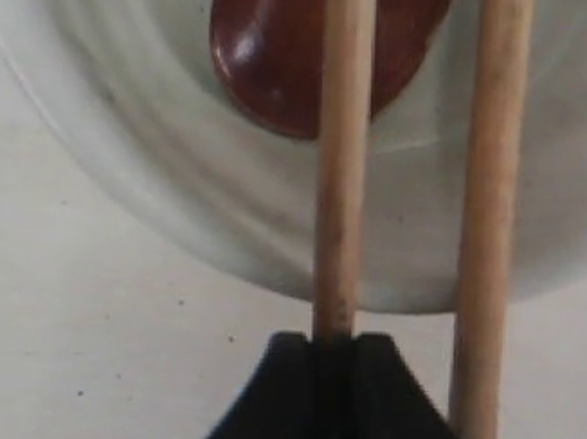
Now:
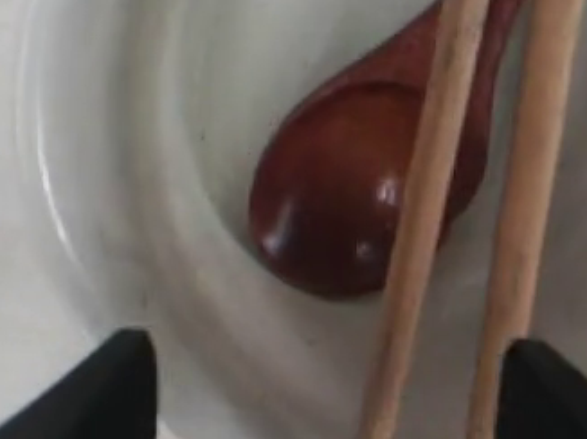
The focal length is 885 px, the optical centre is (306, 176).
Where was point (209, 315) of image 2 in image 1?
[181, 134]
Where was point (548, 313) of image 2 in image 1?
[536, 127]
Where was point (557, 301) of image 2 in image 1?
[543, 115]
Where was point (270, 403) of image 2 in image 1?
[267, 211]
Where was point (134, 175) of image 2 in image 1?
out of view
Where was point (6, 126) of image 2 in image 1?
out of view
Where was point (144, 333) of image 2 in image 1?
on the gripper
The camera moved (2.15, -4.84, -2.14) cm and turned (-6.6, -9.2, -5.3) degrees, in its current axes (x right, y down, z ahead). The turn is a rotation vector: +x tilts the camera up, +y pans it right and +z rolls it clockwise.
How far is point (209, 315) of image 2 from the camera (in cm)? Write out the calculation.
Same point in image 1: (181, 134)
Lens distortion: small
Corrected for the turn = (181, 134) rotated by (6.6, 9.2, 5.3) degrees = (332, 27)
Disparity in y = 27 − 315 = -288 px
Pixels from centre = 27 − 176 = -149 px
Depth = (focal length × move down − pixels from centre × move ahead) ÷ disparity = (885 × (-4.84) − (-149) × (-2.14)) ÷ (-288) = (-4283.4 − 318.86) ÷ (-288) = -4602.26 ÷ (-288) = 16.0 cm
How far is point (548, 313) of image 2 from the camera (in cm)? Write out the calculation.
Same point in image 1: (536, 127)
Lens distortion: small
Corrected for the turn = (536, 127) rotated by (6.6, 9.2, 5.3) degrees = (708, 48)
Disparity in y = 48 − 313 = -265 px
Pixels from centre = 48 − 176 = -128 px
Depth = (focal length × move down − pixels from centre × move ahead) ÷ disparity = (885 × (-4.84) − (-128) × (-2.14)) ÷ (-265) = (-4283.4 − 273.92) ÷ (-265) = -4557.32 ÷ (-265) = 17.2 cm
